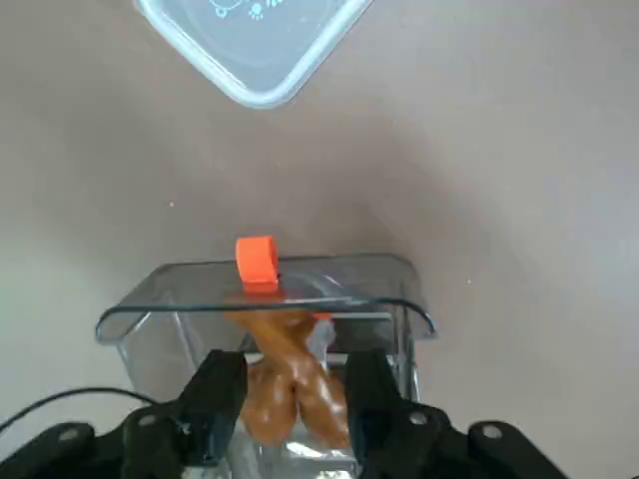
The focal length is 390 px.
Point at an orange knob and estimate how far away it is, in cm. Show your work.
Pixel: (258, 260)
Edges: (257, 237), (257, 292)
Apparent size = 292 - 237 = 55 px
True size ≈ 2.3 cm
Distance = focal length * true size / apparent size = 390 * 2.3 / 55 = 16.3 cm
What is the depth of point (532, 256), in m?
0.268
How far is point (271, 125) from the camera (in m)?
0.252
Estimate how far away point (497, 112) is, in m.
0.231
